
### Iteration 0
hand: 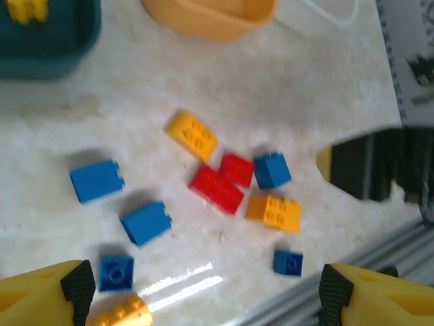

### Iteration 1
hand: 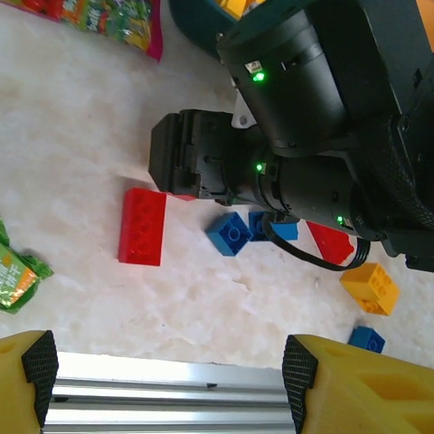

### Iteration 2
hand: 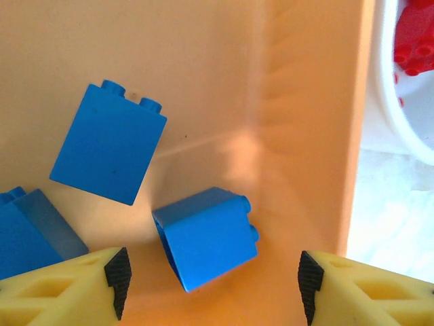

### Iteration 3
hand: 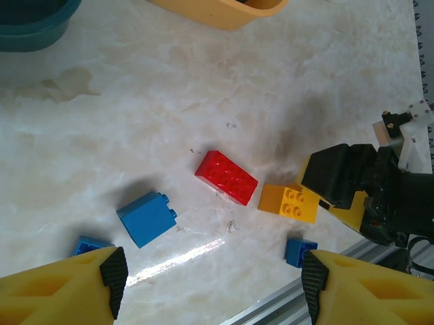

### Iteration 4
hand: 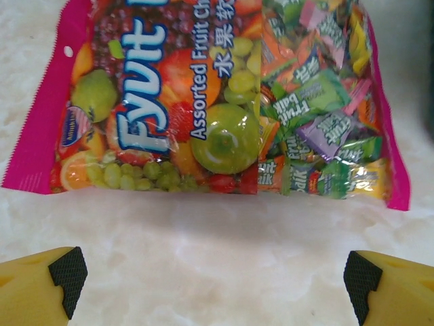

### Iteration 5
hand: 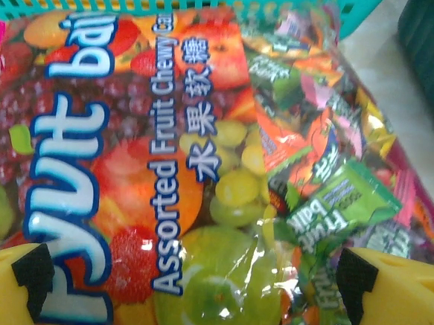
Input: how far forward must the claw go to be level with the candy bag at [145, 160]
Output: ~1.1in.
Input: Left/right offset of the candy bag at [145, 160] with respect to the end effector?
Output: Left: 0.7in.
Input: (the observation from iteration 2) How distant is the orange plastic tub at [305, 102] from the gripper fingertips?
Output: ~3.5in.
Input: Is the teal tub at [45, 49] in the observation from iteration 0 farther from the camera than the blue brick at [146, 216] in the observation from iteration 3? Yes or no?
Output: Yes.
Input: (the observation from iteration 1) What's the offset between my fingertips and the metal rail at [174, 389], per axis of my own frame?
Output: Right: 0.2in, then down: 8.5in, then forward: 6.3in.
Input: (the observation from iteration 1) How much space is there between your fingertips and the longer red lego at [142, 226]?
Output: ~8.3in.
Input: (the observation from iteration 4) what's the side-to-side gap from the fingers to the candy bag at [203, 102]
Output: Left: 0.3in.
